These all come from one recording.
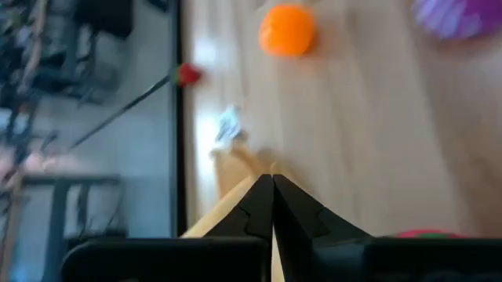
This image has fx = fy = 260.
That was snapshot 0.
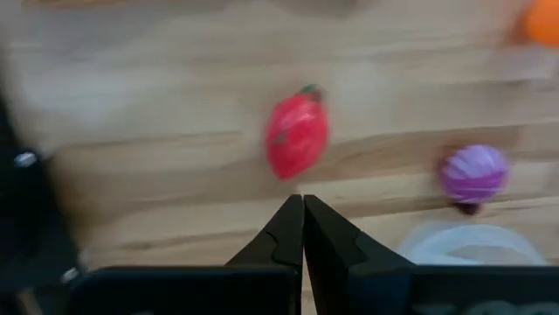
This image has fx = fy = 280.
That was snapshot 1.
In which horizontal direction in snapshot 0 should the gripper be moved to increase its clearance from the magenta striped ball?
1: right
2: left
2
